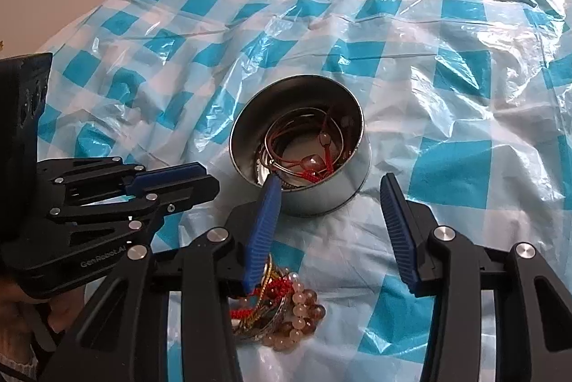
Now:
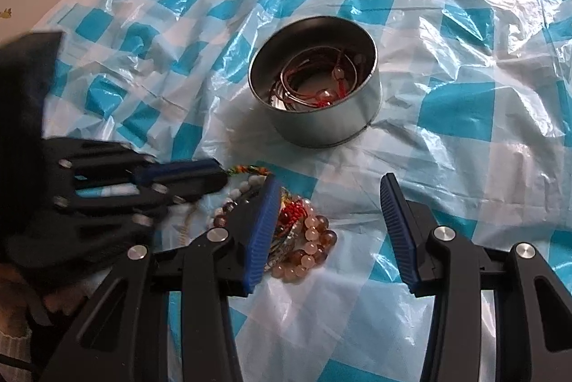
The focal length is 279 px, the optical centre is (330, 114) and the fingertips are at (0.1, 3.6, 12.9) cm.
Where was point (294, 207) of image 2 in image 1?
[281, 282]
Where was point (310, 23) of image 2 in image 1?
[293, 82]
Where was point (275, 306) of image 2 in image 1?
[266, 374]
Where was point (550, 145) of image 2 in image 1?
[549, 210]
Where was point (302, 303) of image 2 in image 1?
[292, 372]
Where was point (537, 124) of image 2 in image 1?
[536, 187]
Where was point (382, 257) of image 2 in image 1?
[370, 330]
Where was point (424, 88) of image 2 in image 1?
[415, 151]
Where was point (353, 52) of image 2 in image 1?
[339, 113]
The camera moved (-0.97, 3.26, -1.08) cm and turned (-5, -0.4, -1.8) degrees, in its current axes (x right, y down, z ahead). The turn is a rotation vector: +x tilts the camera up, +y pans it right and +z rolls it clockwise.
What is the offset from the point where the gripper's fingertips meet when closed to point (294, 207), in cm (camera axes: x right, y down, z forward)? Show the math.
Same point in image 1: (281, 282)
Lens distortion: too large to triangulate
Depth by eye ≈ 16.9 cm
Right of the camera ≈ -2.3 cm
Down from the camera ≈ 5.9 cm
From the fingertips = (right, down, depth) - fingertips = (-2.3, 5.9, 16.9) - (0.1, 3.6, 12.9) = (-2.4, 2.3, 4.0) cm
Would the fingertips close on that exact spot? no
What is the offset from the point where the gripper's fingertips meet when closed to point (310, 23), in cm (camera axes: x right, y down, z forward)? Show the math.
Same point in image 1: (293, 82)
Lens distortion: too large to triangulate
Depth by eye ≈ 23.0 cm
Right of the camera ≈ -1.7 cm
Down from the camera ≈ -7.7 cm
From the fingertips = (right, down, depth) - fingertips = (-1.7, -7.7, 23.0) - (0.1, 3.6, 12.9) = (-1.8, -11.3, 10.1) cm
Would the fingertips close on that exact spot? no
